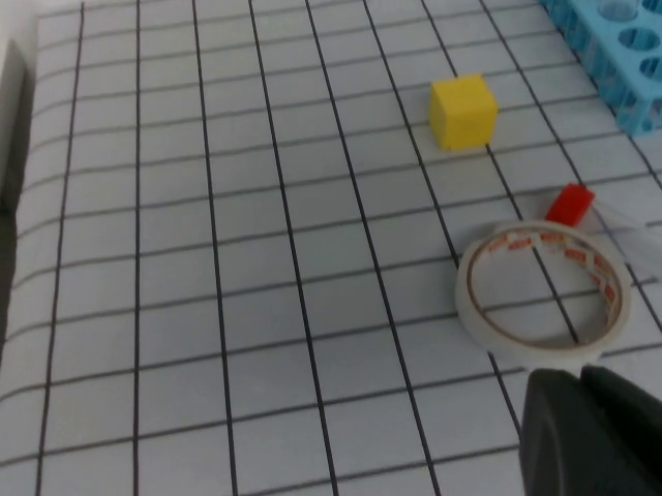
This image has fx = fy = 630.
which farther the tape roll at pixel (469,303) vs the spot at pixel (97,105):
spot at pixel (97,105)
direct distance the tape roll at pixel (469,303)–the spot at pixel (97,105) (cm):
34
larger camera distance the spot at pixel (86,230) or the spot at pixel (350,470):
spot at pixel (86,230)
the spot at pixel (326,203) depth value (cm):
44
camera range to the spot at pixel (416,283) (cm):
39
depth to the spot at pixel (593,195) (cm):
39
